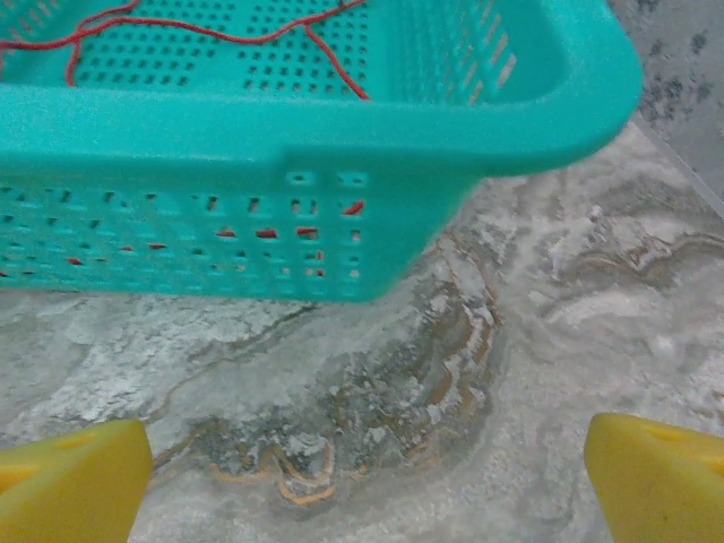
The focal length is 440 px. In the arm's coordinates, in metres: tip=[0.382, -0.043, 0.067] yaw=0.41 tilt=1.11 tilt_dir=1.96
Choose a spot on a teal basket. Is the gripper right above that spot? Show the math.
Teal basket: at (152, 175)
Where the gripper would land: (361, 492)
Gap right in the picture: about -0.034 m
Gap up in the picture: about 0.022 m
Picture right, in the arm's axes = (cos(yaw), sin(yaw)) = (cos(0.41), sin(0.41)) = (0.917, 0.399)
Picture up, in the arm's axes = (-sin(yaw), cos(yaw)) = (-0.399, 0.917)
Move = gap right * picture right + gap up * picture up = -0.034 * (0.917, 0.399) + 0.022 * (-0.399, 0.917) = (-0.040, 0.007) m
Goal = tip + move = (0.382, -0.043) + (-0.040, 0.007) = (0.342, -0.036) m
Length of the move = sqrt((-0.040)^2 + 0.007^2) = 0.041 m
Lined up (within 0.02 m)? 0.041 >= 0.02, so no
